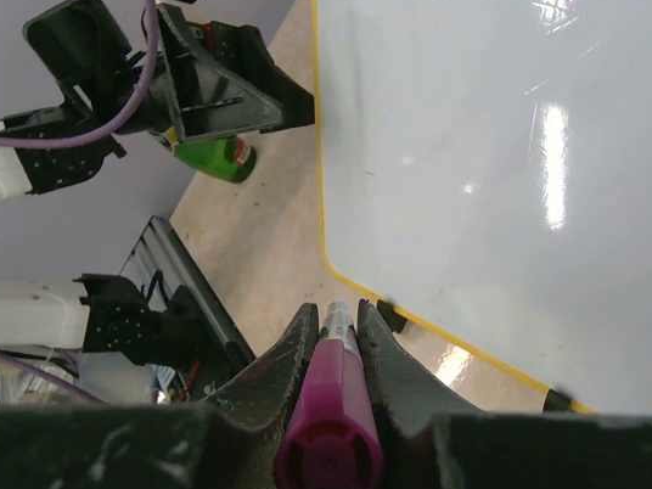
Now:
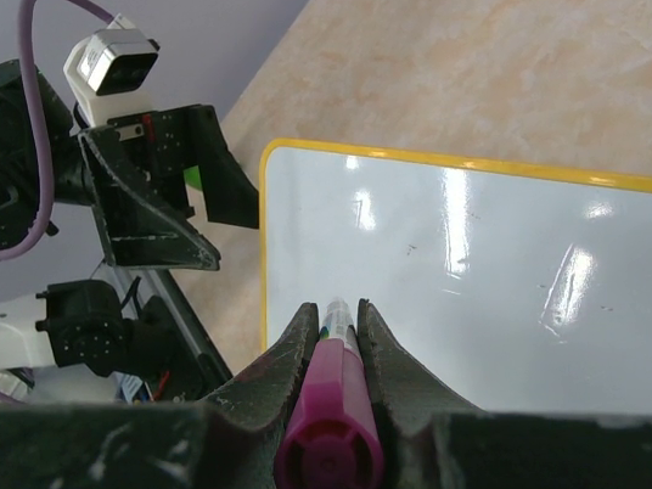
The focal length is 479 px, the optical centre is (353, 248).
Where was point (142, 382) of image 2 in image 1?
[175, 372]
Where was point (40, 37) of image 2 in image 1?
hidden
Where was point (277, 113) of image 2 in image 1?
hidden
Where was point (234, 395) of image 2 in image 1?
on the gripper
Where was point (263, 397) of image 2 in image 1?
on the gripper
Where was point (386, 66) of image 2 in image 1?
hidden
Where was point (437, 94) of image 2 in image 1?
hidden
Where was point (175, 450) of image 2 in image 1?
on the gripper
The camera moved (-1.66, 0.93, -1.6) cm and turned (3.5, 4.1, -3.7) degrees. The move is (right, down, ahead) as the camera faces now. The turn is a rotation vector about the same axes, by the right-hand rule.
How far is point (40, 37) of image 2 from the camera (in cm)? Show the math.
In image 1: hidden, so can't triangulate
Depth by eye ~ 62.8 cm
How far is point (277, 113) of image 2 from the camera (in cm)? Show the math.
In image 1: hidden, so can't triangulate
Depth by eye ~ 67.7 cm
